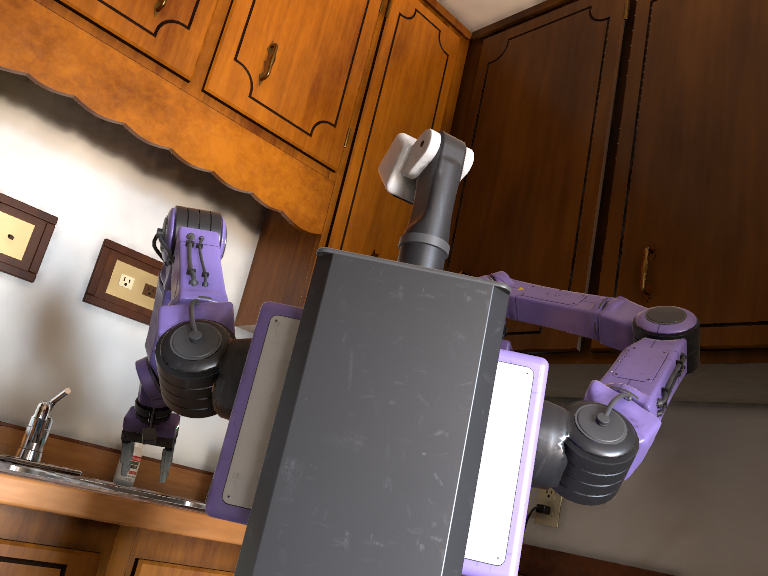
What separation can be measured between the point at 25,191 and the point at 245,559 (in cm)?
127.6

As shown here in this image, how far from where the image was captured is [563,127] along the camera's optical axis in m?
1.849

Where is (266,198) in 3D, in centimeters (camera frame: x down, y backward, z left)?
(-21.0, -172.4, 27.5)

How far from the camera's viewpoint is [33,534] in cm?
104.4

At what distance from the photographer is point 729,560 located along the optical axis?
4.955 feet

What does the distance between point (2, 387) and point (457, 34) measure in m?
1.594

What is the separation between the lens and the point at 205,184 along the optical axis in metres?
1.952

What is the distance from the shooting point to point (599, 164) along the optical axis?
1.723 metres

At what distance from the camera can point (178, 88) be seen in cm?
158.8

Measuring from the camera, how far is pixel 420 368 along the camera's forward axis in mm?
699

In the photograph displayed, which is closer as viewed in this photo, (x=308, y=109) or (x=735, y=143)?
(x=735, y=143)

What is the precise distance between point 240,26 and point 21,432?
1020mm

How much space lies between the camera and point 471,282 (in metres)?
0.725

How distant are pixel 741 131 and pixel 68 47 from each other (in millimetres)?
1349

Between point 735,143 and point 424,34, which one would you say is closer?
point 735,143

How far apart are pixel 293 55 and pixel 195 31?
264 mm

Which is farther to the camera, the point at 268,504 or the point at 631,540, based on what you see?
the point at 631,540

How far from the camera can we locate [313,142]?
71.23 inches

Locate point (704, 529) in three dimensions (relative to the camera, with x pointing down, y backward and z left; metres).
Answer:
(0.515, -1.566, -0.683)

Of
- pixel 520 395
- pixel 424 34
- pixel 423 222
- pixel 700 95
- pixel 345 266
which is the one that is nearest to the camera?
pixel 345 266

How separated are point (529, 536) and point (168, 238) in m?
1.241

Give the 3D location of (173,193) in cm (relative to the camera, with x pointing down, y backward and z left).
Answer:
(-24.2, -188.6, 54.0)

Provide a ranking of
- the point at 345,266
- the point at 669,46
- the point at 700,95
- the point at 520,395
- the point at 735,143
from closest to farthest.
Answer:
the point at 345,266 → the point at 520,395 → the point at 735,143 → the point at 700,95 → the point at 669,46
